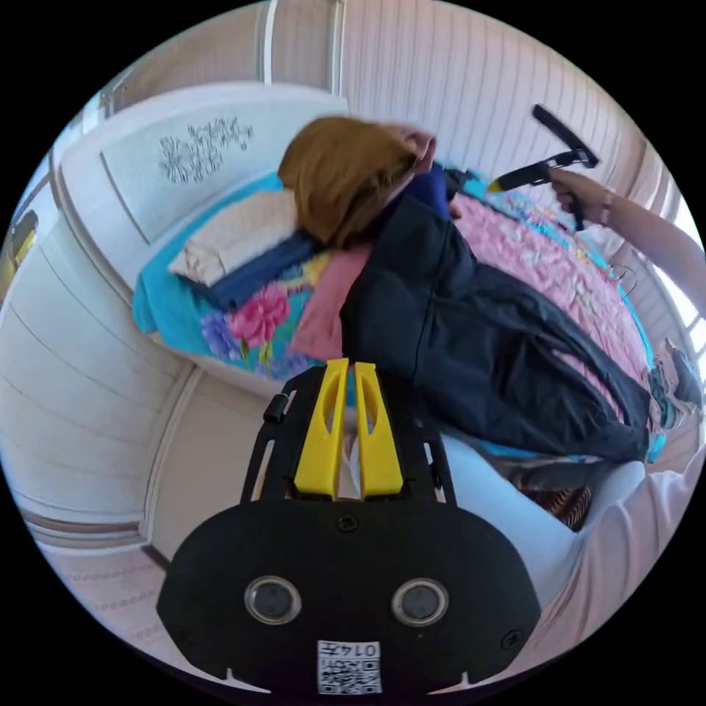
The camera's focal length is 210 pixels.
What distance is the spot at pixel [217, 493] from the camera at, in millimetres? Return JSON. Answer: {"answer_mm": 705}
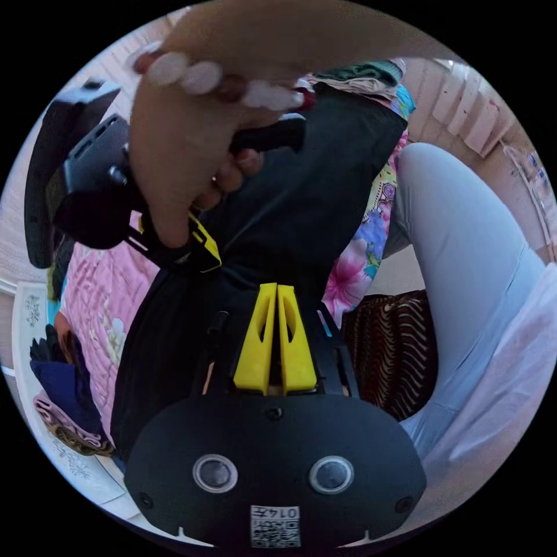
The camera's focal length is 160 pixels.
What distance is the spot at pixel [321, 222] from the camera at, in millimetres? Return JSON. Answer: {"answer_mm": 187}
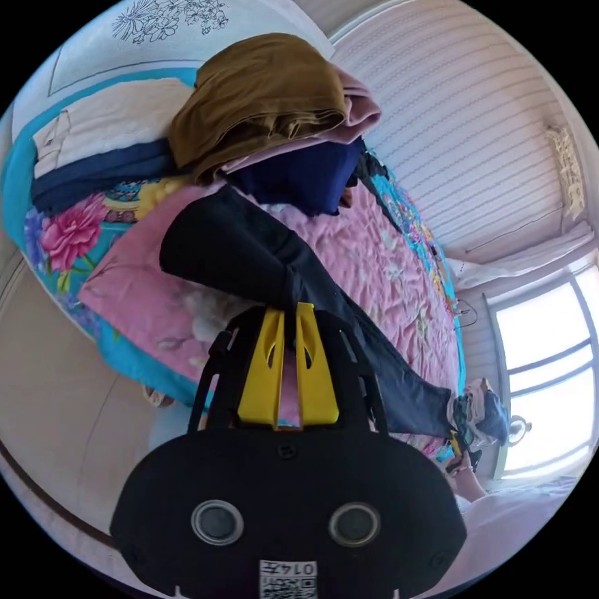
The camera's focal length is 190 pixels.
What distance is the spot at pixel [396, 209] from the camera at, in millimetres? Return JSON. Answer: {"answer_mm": 1059}
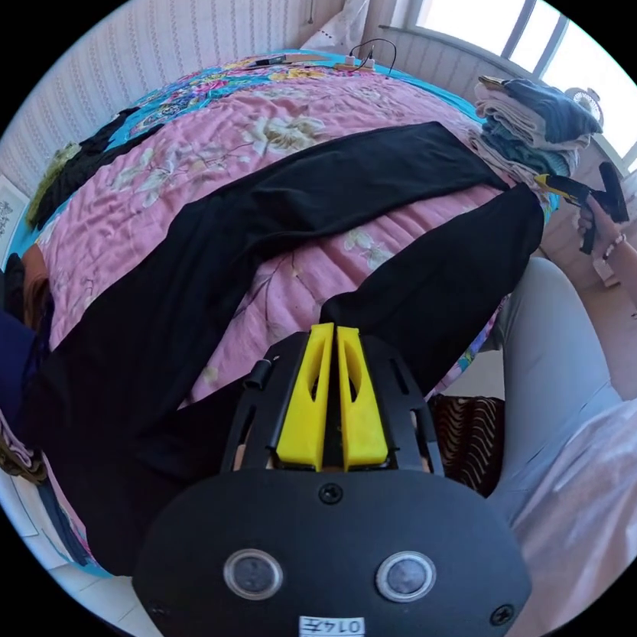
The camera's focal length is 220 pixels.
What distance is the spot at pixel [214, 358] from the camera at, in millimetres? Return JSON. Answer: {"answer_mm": 215}
